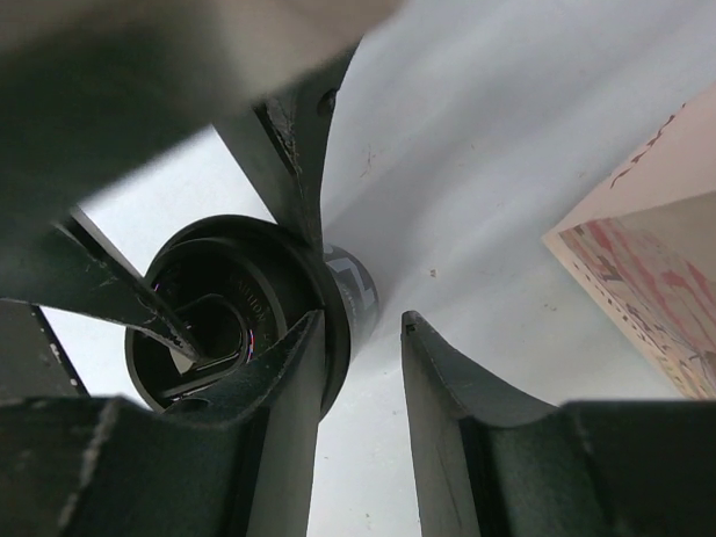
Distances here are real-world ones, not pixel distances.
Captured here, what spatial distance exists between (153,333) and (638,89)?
0.730 feet

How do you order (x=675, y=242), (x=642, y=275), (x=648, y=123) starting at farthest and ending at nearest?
1. (x=648, y=123)
2. (x=642, y=275)
3. (x=675, y=242)

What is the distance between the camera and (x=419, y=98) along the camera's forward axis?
23.1 cm

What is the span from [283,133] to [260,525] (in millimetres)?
91

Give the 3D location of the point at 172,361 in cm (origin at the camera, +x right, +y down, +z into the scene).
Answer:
(-6.7, 3.3, 16.4)

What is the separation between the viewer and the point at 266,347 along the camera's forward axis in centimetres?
14.6

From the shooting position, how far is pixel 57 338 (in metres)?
0.313

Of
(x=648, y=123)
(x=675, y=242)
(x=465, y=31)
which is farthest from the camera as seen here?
(x=465, y=31)

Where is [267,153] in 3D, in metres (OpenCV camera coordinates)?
(-0.027, -0.034, 0.136)

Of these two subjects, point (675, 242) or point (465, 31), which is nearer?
point (675, 242)

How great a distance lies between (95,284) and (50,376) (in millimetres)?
273

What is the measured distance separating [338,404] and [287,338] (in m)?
0.147

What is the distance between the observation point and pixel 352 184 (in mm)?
244

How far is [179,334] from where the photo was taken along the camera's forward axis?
0.137 meters

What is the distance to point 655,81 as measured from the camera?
200 mm

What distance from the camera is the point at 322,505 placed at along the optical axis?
25.9 cm

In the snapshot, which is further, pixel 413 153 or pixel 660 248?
pixel 413 153

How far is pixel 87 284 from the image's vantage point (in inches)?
3.91

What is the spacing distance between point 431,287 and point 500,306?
3.6 cm

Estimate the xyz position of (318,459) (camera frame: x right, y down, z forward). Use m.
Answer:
(-0.022, 0.109, 0.259)

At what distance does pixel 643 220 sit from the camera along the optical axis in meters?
0.084

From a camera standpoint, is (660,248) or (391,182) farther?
(391,182)

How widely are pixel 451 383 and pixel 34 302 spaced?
0.086 metres
